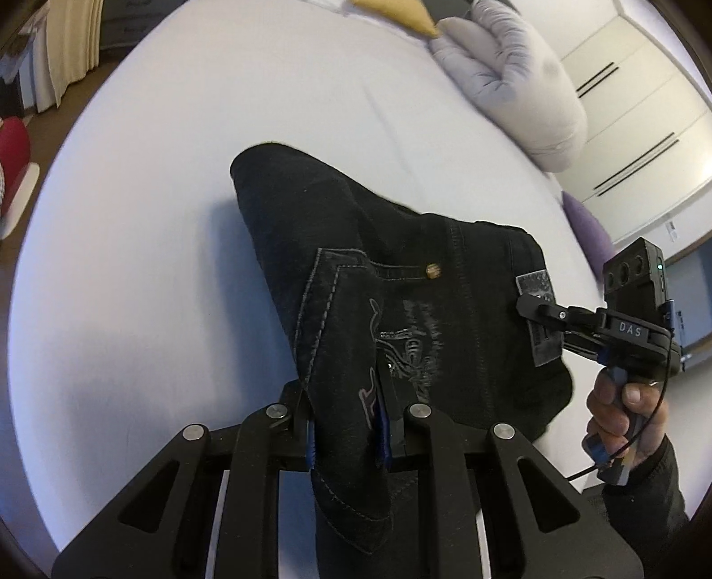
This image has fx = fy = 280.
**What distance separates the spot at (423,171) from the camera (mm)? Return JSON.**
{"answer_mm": 356}

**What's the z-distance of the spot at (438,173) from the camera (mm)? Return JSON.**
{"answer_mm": 379}

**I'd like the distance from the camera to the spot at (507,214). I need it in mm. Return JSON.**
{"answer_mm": 464}

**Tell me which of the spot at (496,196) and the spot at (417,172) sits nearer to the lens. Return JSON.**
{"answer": "spot at (417,172)"}

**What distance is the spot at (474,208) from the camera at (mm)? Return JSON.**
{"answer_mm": 392}

